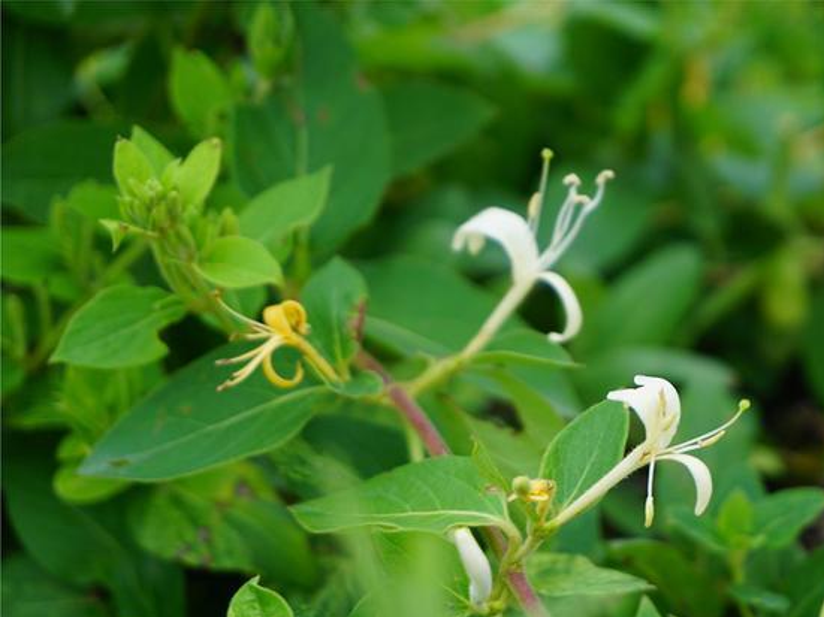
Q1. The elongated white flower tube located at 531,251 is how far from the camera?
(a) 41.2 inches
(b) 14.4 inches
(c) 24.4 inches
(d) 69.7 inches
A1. (b)

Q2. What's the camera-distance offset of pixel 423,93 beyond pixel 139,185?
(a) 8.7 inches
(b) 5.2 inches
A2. (b)

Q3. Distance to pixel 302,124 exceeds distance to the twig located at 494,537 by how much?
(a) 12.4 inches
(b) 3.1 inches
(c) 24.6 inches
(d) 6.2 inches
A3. (b)

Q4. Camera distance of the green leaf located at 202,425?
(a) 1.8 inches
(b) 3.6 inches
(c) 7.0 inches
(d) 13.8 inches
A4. (d)

